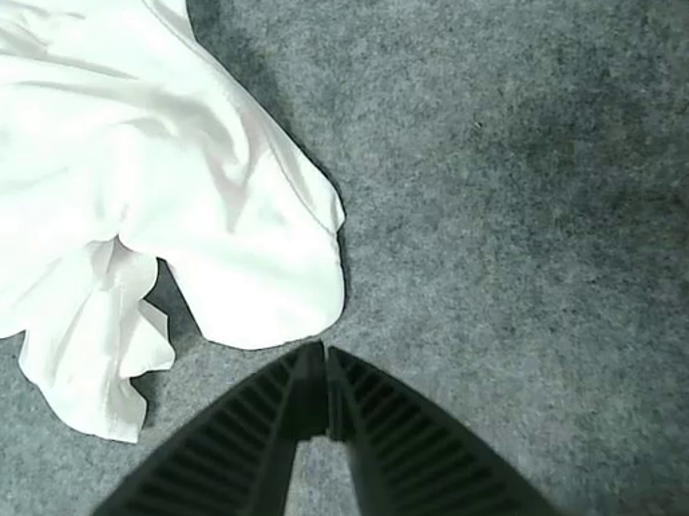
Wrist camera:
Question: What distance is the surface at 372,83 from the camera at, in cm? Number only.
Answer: 26.4

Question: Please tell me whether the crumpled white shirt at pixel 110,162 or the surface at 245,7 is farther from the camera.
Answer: surface at 245,7

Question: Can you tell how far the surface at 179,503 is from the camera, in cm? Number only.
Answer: 8.6

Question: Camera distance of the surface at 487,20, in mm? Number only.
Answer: 256

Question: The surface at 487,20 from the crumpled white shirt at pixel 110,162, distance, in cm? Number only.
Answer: 16.4

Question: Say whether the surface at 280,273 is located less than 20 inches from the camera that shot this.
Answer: yes

